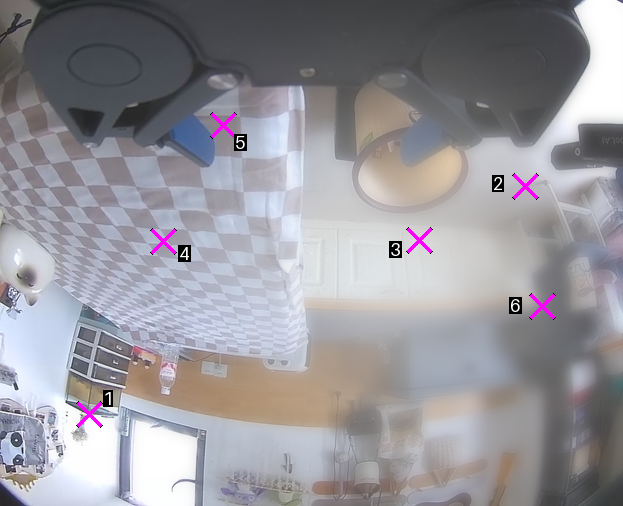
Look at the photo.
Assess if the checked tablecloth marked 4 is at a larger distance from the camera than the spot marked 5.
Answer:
Yes.
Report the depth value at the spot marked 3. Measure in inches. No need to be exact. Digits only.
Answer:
57
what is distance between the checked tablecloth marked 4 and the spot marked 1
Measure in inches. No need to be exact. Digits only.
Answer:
56
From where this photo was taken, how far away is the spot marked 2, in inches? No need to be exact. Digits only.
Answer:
46
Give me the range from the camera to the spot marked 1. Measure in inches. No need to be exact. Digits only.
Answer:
37
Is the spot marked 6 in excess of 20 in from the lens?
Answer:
Yes.
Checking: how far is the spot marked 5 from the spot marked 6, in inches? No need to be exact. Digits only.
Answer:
62
